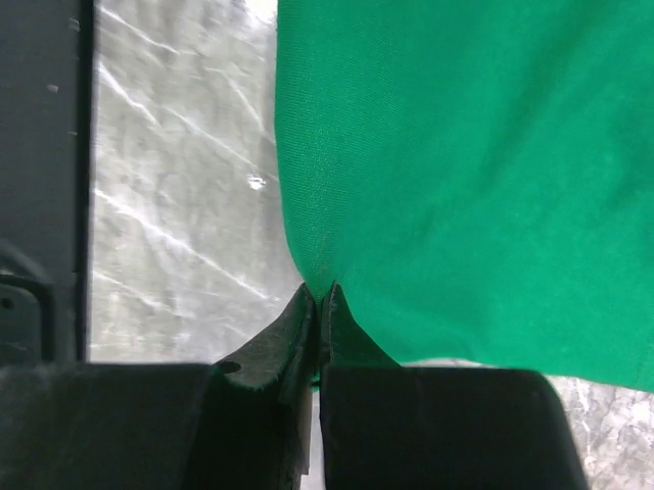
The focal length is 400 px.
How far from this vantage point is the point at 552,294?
0.19 m

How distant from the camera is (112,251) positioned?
190 millimetres

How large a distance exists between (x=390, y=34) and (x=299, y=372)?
0.14 metres

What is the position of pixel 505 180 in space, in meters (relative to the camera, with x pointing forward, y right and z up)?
(0.171, 0.073, 0.027)

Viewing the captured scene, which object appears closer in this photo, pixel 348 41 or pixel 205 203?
pixel 348 41

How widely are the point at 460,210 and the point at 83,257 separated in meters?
0.18

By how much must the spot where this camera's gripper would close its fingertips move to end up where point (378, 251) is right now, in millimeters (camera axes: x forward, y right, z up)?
(34, 25, 14)

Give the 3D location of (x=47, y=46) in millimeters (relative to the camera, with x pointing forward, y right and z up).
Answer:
(161, -116, 79)

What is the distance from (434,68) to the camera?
15.7cm

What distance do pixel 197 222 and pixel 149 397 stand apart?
0.16 meters

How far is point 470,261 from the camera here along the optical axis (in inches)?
7.21

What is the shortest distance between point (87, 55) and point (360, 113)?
0.375 ft

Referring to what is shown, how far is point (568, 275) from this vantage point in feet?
0.60

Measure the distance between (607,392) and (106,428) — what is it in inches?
9.77

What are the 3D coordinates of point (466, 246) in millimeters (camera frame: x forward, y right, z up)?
(181, 59, -2)

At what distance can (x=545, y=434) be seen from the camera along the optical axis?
0.03 metres

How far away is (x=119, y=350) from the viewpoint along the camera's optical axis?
8.19 inches

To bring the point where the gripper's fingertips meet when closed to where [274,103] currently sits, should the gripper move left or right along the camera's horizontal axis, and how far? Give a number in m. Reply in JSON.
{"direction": "left", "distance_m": 0.020}

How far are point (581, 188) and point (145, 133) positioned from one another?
0.19 meters

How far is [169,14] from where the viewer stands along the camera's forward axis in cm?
15.7

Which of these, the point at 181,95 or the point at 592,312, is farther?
the point at 592,312

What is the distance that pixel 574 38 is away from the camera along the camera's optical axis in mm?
152

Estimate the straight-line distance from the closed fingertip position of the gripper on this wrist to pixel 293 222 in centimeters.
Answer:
4.5

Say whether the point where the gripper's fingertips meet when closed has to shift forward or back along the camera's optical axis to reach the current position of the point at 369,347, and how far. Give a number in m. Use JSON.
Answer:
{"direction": "back", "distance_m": 0.062}

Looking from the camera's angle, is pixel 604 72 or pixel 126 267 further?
pixel 126 267
